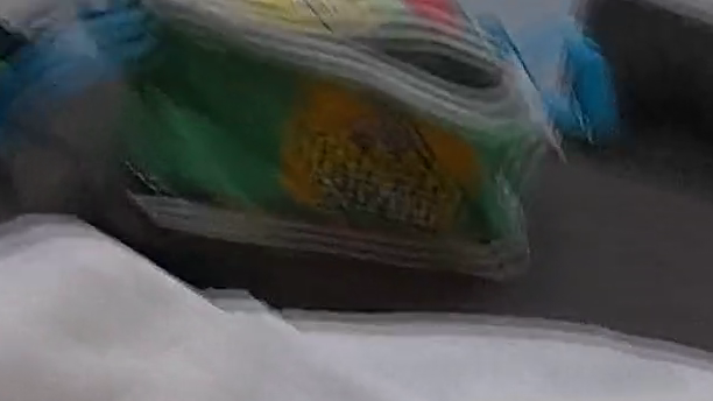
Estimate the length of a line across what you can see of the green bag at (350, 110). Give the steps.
True span ≈ 30.2 cm
Endpoints: (127, 80), (552, 138)
Apparent span = √((552 - 127)² + (138 - 80)²) = 429 px
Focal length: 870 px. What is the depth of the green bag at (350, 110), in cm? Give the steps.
Depth = focal length × true span / apparent span = 870 × 30.2 / 429 = 61.2 cm
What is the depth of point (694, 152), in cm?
160.2
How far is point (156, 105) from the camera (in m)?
0.576
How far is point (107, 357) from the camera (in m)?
0.350
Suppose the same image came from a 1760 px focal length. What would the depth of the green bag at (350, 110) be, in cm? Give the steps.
Depth = focal length × true span / apparent span = 1760 × 30.2 / 429 = 123.9 cm
